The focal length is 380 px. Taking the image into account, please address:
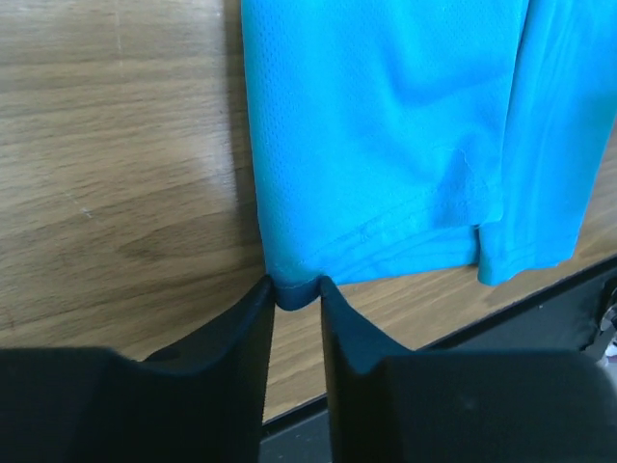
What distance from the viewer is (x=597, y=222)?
28.4 centimetres

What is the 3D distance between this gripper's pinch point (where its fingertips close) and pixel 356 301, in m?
0.050

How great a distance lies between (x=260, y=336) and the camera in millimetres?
115

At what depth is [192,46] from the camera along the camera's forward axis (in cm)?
11.0

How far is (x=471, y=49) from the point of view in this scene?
5.80 inches

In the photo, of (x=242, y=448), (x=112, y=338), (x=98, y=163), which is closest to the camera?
(x=242, y=448)

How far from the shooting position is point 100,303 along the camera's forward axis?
0.416 ft

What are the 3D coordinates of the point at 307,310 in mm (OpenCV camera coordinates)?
(-2, 34, 175)

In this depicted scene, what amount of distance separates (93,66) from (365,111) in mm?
88

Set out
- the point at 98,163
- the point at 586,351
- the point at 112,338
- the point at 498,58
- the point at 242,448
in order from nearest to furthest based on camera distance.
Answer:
the point at 242,448 < the point at 98,163 < the point at 112,338 < the point at 498,58 < the point at 586,351

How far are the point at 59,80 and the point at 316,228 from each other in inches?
3.60

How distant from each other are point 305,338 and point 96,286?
0.310 feet

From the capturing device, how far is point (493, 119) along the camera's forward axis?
0.552 feet

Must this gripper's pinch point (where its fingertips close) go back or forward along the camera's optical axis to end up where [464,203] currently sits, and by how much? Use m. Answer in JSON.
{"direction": "forward", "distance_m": 0.030}

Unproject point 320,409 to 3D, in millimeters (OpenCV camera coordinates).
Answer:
(5, 96, 209)

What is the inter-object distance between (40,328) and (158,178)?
0.062m

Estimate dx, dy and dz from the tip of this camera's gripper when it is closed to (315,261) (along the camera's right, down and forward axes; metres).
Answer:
(0.008, -0.009, 0.001)

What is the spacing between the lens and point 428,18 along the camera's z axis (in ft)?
0.449

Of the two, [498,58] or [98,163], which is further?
[498,58]

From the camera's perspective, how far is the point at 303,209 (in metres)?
0.140

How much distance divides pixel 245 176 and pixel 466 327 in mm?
191

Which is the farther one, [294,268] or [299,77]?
[294,268]

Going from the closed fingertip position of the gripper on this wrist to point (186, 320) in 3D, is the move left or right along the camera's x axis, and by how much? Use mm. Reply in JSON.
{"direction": "left", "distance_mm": 42}

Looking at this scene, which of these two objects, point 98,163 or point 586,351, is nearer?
point 98,163

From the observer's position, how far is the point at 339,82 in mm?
131

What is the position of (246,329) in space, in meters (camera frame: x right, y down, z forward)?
(-0.016, 0.023, 0.092)

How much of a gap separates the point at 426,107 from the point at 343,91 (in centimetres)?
4.2
